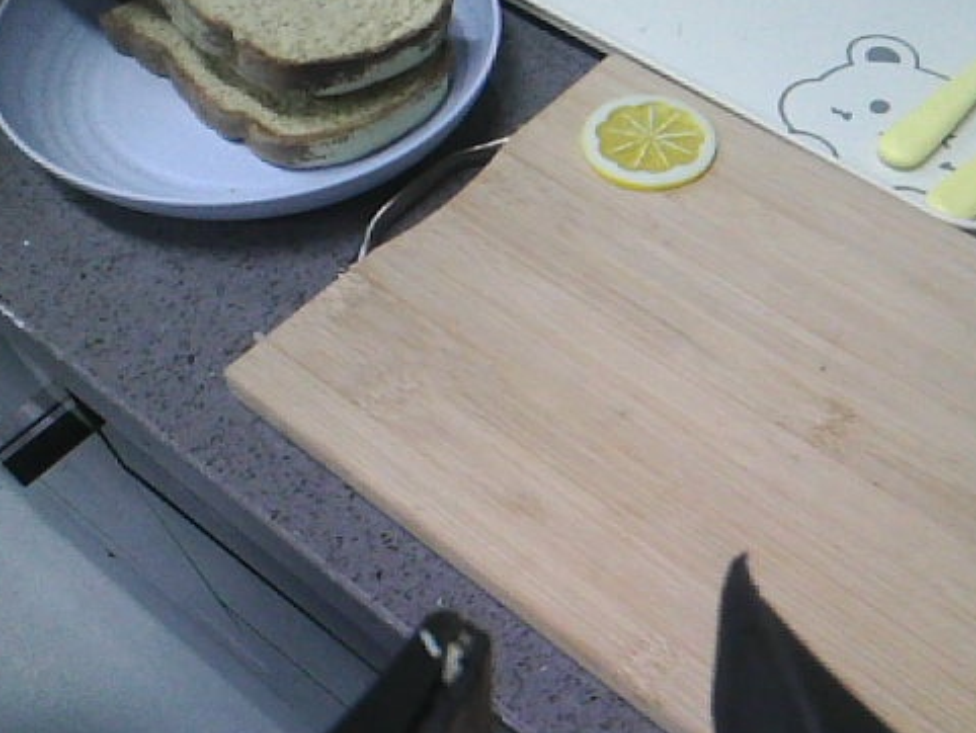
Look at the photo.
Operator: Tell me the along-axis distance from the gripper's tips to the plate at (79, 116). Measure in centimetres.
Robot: The plate at (79, 116): 36.7 cm.
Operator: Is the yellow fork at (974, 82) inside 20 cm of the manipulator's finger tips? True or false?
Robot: False
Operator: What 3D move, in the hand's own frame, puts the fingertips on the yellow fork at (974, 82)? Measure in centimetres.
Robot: Go 18.0 cm right, 4.8 cm up and 39.9 cm forward.
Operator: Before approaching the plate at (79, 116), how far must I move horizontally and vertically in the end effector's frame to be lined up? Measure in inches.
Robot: Aligning the claw with the plate at (79, 116) in the tool frame takes 9.0 in left and 1.3 in up.
